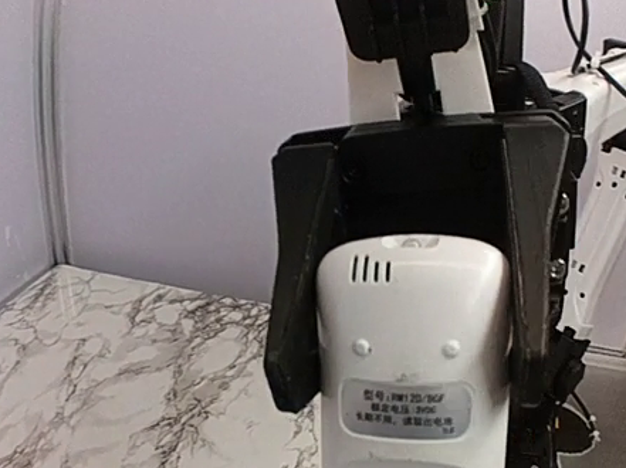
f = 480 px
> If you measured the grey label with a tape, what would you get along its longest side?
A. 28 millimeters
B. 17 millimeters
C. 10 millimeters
A.
